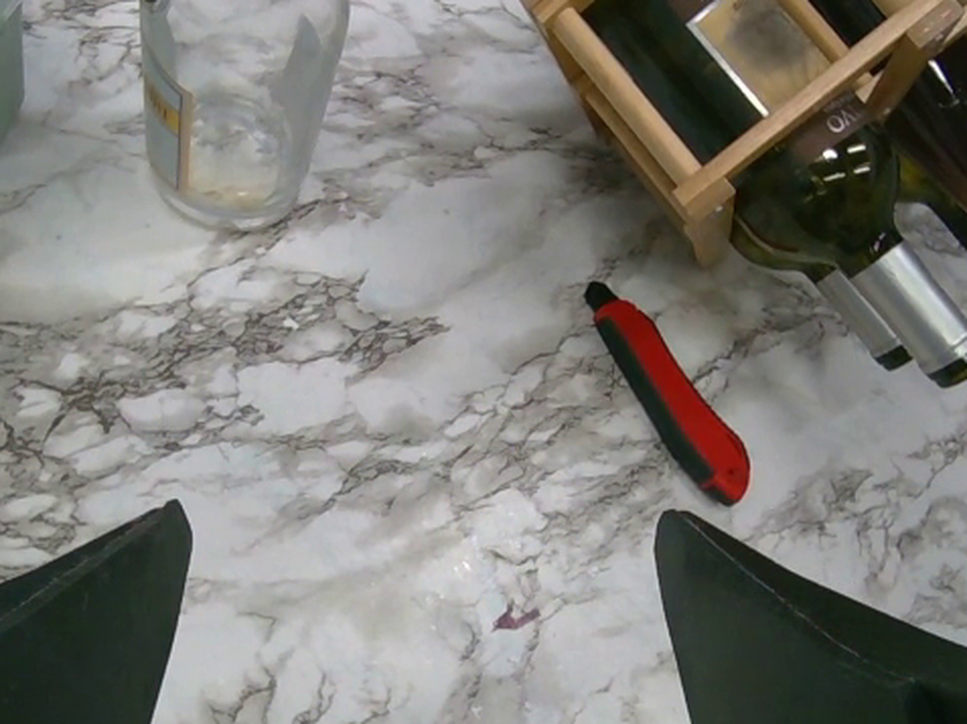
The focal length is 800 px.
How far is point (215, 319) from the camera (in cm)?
42.3
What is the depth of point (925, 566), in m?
0.52
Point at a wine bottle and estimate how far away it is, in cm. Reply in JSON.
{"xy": [947, 122], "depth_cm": 44.5}
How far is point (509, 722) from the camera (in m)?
0.40
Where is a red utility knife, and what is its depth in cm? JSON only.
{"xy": [696, 437], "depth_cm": 47.4}
